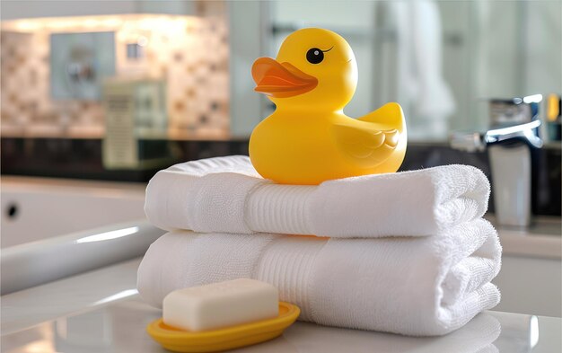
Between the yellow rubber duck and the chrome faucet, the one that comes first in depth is the yellow rubber duck.
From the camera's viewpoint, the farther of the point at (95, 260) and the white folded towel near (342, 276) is the point at (95, 260).
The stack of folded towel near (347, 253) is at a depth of 34.8 inches.
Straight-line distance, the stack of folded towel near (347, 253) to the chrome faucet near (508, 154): 25.4 inches.
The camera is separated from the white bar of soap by 33.0 inches.
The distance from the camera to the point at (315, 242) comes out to 36.4 inches.
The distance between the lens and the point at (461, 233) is 35.3 inches.
